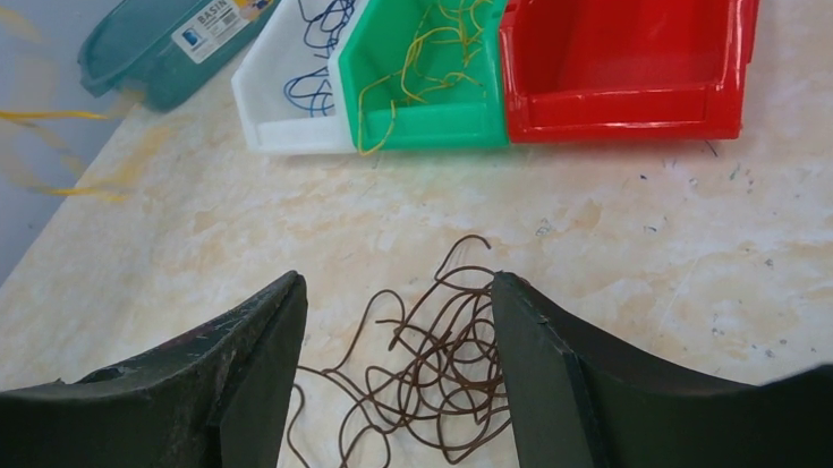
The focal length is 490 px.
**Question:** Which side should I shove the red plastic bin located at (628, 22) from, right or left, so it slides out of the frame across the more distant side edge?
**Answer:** right

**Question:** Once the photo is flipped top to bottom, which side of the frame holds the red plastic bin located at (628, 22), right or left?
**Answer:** right

